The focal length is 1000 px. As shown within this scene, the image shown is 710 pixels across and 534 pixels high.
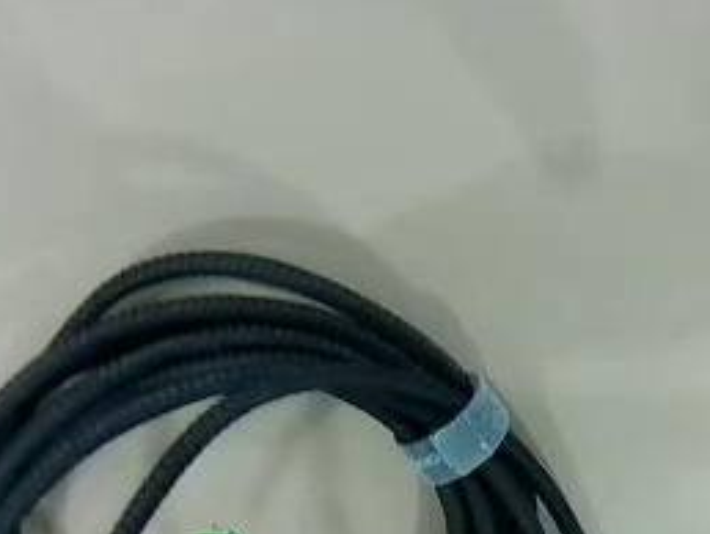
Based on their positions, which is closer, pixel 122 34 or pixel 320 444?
pixel 122 34

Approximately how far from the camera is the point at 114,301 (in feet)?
0.588

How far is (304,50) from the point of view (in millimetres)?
177

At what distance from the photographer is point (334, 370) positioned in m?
0.174

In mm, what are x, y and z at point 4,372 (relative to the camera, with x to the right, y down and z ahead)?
(-70, 20, 189)

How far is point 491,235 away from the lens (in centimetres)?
18.7

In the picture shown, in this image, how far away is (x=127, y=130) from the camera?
0.587ft

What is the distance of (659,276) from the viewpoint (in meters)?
0.190

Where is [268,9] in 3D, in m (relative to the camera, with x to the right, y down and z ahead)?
(-0.016, -0.046, 0.175)

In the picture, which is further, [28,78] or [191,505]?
[191,505]

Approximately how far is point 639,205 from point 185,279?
0.286 feet

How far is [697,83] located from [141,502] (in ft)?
0.413

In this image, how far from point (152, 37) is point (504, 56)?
6.4 cm

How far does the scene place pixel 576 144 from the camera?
18.3 centimetres

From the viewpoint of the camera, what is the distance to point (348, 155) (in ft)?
0.598

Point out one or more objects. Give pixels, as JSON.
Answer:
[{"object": "coiled black cable", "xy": [262, 496]}]

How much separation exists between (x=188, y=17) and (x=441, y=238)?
62 mm

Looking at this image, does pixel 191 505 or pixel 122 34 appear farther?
pixel 191 505
